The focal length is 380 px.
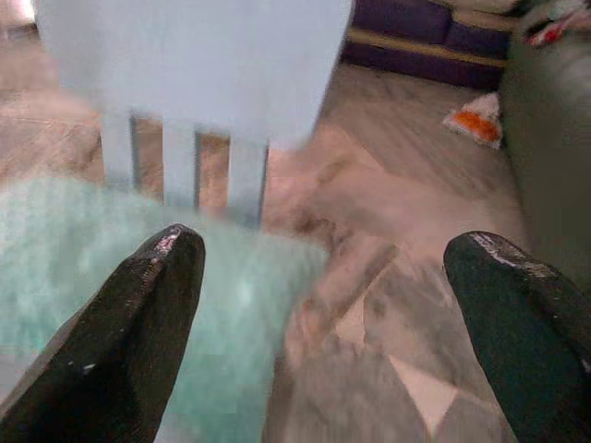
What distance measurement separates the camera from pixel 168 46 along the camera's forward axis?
393mm

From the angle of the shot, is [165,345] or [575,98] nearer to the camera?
[165,345]

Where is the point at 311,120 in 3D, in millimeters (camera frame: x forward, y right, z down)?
(393, 12, -105)

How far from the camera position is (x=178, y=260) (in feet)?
0.270

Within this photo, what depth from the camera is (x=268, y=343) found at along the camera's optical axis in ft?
1.123

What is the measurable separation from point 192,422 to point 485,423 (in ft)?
1.953

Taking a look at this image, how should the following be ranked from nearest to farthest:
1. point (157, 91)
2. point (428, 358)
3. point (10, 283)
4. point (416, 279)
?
point (10, 283) < point (157, 91) < point (428, 358) < point (416, 279)

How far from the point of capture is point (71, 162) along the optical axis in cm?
107.3

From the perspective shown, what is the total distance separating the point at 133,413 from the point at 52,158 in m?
1.255

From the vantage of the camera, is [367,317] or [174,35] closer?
[174,35]

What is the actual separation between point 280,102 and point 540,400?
14.39 inches

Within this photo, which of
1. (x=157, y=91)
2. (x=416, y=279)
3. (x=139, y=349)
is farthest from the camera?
(x=416, y=279)

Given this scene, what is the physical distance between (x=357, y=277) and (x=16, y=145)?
1.083m

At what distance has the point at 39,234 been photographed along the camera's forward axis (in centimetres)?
39.4

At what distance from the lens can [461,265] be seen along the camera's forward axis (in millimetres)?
95

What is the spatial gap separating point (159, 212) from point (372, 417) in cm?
51.2

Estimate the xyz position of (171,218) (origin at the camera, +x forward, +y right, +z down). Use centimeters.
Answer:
(43.0, -14.9, -0.3)

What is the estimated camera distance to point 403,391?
2.302ft

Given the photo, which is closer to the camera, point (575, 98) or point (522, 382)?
point (522, 382)

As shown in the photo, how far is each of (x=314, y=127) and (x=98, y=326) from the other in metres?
0.363

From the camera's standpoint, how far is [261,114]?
15.92 inches

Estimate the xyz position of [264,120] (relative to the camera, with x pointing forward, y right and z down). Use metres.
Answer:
(0.407, -0.039, -0.109)

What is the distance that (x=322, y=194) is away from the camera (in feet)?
3.496
